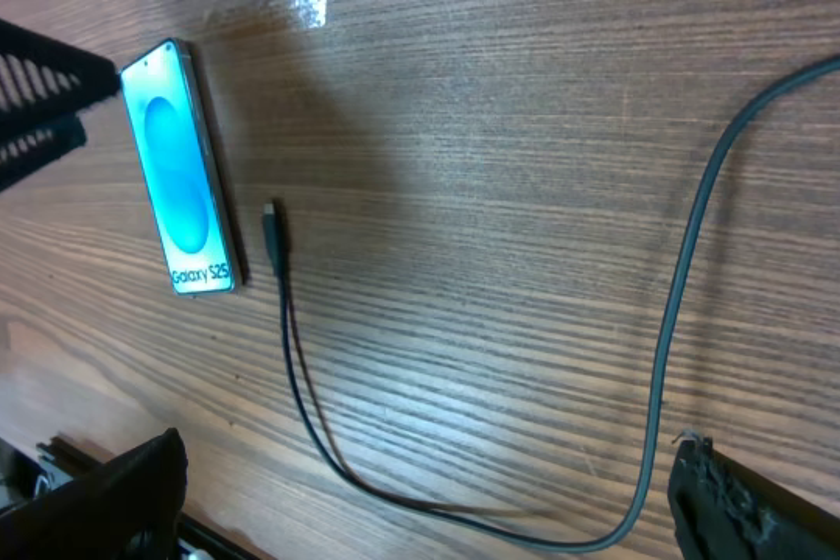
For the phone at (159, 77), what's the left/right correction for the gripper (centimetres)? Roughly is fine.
left 16
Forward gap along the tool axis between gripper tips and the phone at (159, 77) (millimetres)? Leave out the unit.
237
